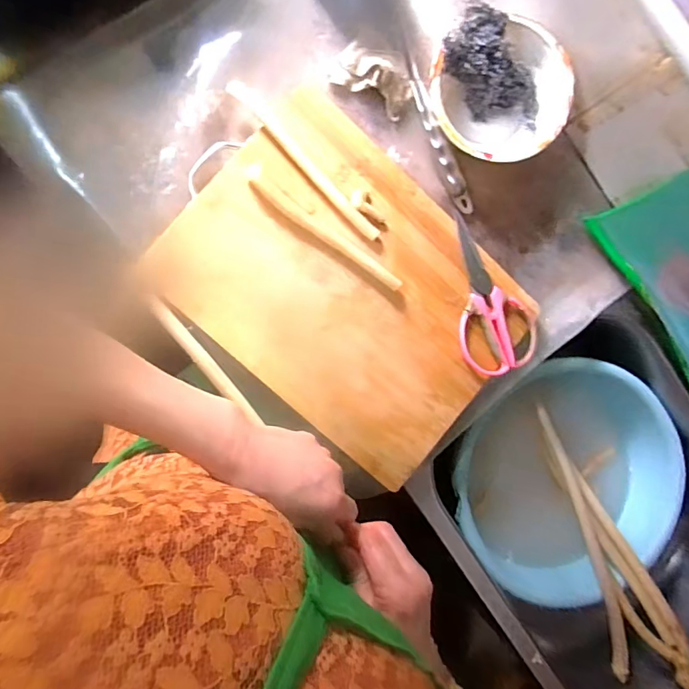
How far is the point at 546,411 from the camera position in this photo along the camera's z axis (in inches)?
28.02

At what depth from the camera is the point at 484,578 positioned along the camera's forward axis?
0.602m

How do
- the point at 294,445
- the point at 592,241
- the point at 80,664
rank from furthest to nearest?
1. the point at 592,241
2. the point at 294,445
3. the point at 80,664

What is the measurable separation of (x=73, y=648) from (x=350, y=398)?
391 millimetres

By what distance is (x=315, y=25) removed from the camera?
0.541 meters

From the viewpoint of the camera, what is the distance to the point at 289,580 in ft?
0.758

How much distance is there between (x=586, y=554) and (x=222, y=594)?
0.663m

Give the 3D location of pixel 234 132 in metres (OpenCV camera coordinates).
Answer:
(-0.125, -0.233, 0.517)

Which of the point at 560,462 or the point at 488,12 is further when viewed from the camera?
the point at 560,462

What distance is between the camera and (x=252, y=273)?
1.674 ft

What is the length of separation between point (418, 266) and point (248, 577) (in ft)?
1.357

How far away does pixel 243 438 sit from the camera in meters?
0.297

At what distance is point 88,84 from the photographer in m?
0.471

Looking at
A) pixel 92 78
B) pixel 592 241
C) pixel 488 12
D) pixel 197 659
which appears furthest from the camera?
pixel 592 241

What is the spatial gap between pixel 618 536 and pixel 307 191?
0.636m

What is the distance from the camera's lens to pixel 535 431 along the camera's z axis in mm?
710

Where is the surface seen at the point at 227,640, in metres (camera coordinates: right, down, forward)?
(-0.050, 0.123, 0.188)

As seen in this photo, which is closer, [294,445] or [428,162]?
[294,445]

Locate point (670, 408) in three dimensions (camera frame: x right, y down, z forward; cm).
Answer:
(43.7, 8.9, 68.9)

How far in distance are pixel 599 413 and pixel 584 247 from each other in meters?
0.253

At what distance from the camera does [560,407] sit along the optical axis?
0.711 metres

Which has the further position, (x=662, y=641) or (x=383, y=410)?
(x=662, y=641)

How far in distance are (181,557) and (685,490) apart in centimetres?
76.4
